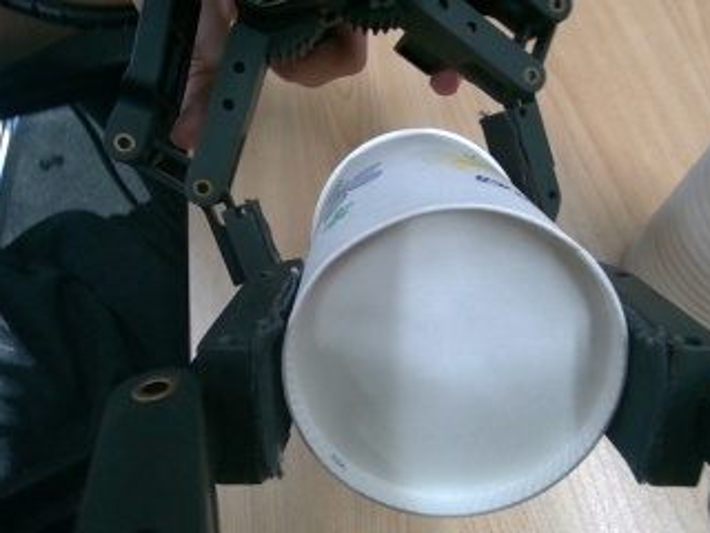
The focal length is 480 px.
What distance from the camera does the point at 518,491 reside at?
77 mm

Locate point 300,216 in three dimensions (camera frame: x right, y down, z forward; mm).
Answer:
(-29, -27, 266)

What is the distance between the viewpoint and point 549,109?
27.3 cm

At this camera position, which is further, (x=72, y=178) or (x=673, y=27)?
(x=72, y=178)

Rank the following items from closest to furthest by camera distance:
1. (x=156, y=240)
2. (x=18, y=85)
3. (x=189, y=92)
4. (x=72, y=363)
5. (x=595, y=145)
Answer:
(x=189, y=92), (x=595, y=145), (x=72, y=363), (x=156, y=240), (x=18, y=85)

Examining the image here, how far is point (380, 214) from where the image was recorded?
7.0 cm

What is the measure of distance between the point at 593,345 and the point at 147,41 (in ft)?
0.413

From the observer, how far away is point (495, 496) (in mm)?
78

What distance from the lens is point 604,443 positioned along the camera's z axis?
194mm

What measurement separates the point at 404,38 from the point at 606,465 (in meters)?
0.184

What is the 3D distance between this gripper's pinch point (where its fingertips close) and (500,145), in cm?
6.6

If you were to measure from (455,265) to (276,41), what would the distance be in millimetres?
95

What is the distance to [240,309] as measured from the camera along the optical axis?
0.264ft

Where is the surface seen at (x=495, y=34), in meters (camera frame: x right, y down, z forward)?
(0.040, -0.066, 0.135)

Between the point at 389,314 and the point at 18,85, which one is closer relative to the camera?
the point at 389,314

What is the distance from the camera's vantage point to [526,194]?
0.485 ft

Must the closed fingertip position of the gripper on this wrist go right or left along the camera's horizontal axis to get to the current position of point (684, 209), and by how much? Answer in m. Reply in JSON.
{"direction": "right", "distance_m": 0.101}

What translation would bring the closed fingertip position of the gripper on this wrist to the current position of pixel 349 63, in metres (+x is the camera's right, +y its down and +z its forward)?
(-0.020, -0.086, 0.079)

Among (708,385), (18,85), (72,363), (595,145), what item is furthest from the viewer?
(18,85)

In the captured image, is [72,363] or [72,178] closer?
[72,363]

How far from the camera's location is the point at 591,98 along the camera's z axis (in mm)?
272

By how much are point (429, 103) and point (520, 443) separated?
0.810 feet

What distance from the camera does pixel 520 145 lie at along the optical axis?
0.144 m

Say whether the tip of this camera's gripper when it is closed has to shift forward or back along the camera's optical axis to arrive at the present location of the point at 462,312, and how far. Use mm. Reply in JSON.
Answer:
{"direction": "back", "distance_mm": 39}

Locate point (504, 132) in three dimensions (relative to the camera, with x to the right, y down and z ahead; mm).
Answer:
(47, -42, 147)
